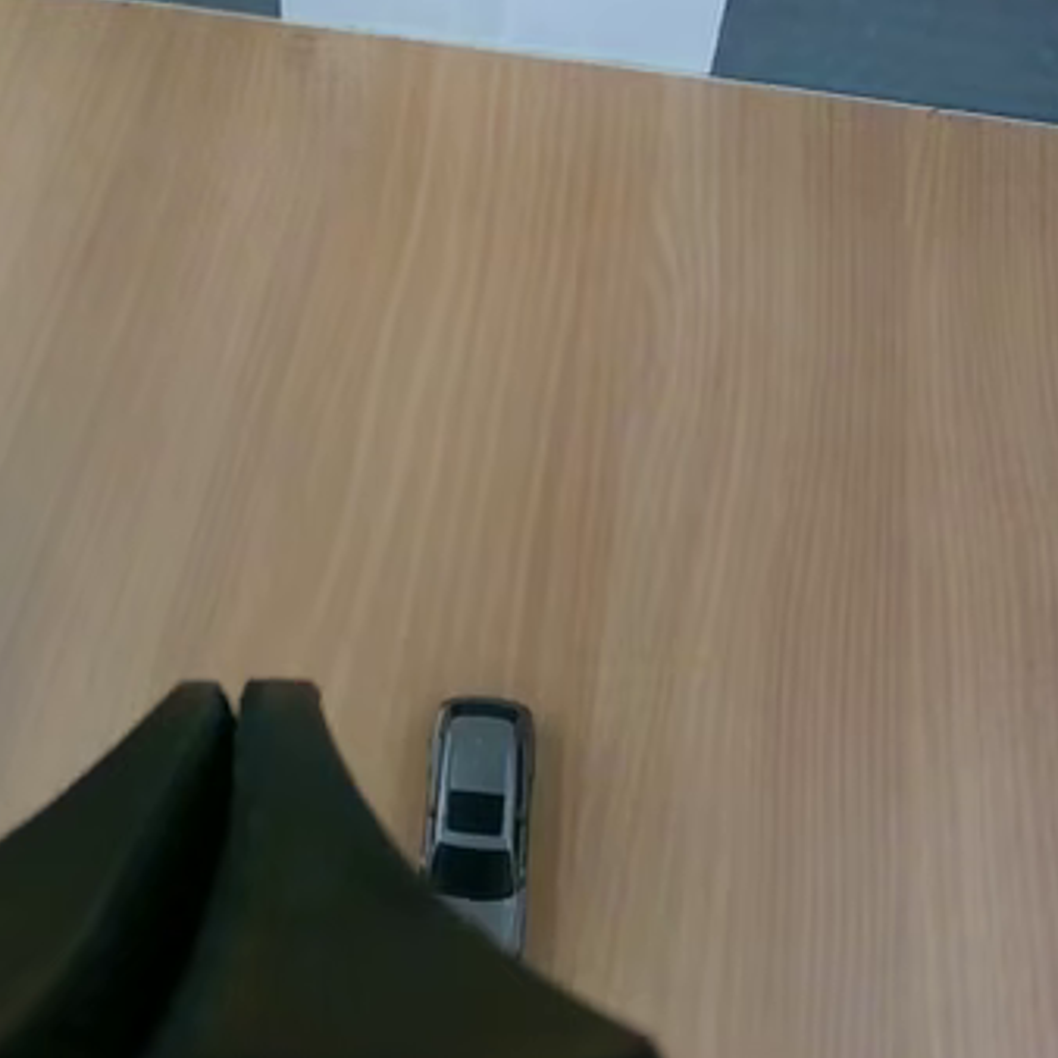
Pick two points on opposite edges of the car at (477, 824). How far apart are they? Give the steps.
True span ≈ 2.4 cm
Edge pixels: (428, 822), (528, 828)
Span in pixels = √((528 - 428)² + (828 - 822)²) = 100 px
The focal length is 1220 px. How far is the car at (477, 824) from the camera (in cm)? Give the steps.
Depth = focal length · true span / span in pixels = 1220 · 2.4 / 100 = 29.3 cm
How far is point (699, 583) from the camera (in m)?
0.342
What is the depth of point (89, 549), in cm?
35.0
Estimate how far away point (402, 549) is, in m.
0.348
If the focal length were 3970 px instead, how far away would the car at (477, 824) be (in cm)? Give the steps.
Depth = focal length · true span / span in pixels = 3970 · 2.4 / 100 = 95.3 cm
